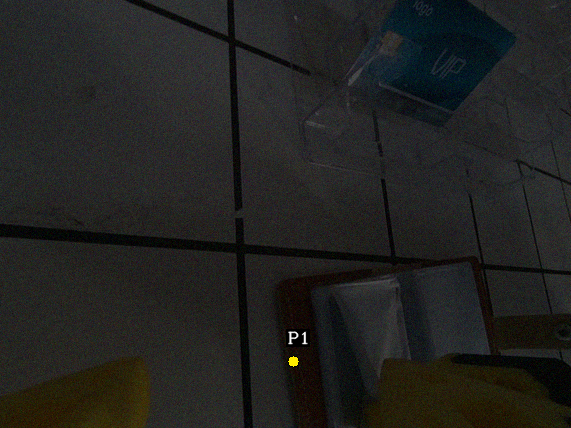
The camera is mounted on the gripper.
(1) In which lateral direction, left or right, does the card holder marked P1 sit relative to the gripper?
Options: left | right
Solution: right
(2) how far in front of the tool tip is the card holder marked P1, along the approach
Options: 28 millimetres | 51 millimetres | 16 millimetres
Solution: 51 millimetres
